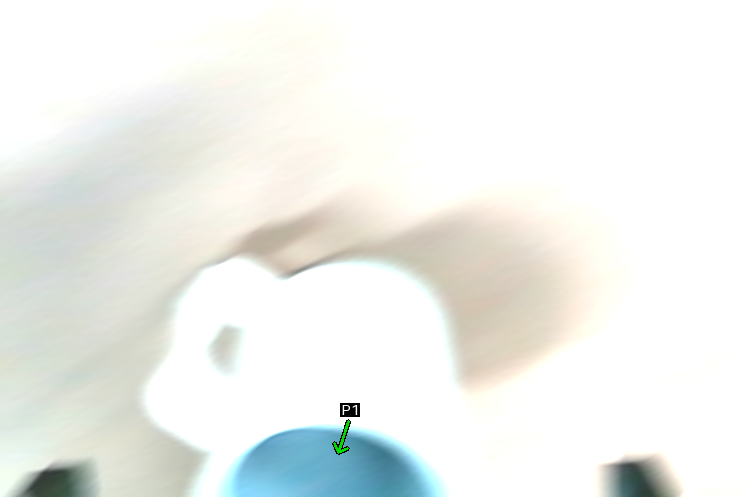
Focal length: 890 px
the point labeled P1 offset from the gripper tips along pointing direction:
15.4 centimeters
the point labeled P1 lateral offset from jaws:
Left 1.5 centimeters
